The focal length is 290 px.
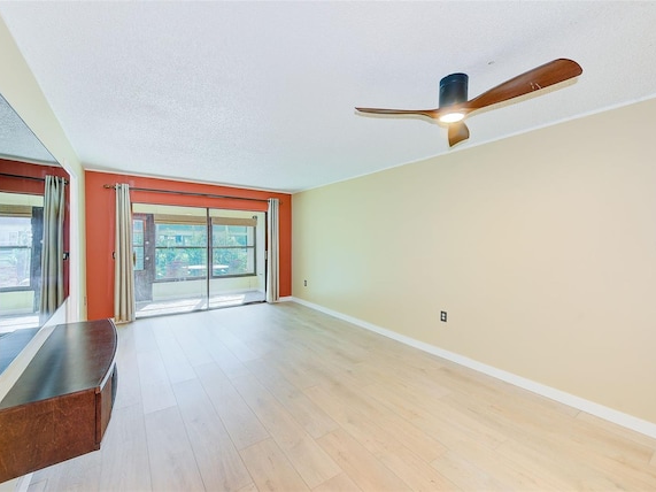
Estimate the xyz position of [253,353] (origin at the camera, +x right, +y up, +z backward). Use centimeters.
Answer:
(-87, -126, -341)

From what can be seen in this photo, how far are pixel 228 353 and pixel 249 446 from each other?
163 centimetres

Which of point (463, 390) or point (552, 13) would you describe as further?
point (463, 390)

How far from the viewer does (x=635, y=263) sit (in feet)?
6.97

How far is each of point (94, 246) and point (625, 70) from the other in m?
5.96

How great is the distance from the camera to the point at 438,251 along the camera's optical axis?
3.45m

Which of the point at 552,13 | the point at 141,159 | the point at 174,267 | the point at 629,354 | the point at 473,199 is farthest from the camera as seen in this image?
the point at 174,267

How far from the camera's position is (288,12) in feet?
4.28

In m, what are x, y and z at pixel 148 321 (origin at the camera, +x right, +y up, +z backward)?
(-2.86, -1.20, -4.66)

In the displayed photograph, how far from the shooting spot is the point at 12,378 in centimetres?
143

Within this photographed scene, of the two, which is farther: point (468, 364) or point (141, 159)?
point (141, 159)

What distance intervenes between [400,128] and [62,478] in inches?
133

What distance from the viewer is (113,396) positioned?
6.21 feet

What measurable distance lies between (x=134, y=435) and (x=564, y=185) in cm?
384

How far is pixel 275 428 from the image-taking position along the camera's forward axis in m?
2.10

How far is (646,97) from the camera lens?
2.05 metres

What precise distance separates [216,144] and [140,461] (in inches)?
108

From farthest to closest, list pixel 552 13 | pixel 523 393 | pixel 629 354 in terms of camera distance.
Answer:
pixel 523 393 → pixel 629 354 → pixel 552 13

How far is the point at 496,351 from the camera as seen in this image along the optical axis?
290 cm

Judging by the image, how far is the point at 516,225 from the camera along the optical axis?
2.76 meters

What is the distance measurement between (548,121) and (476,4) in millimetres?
1751

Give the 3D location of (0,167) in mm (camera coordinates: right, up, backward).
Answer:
(-1313, 316, -1176)

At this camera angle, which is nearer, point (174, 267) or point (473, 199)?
point (473, 199)
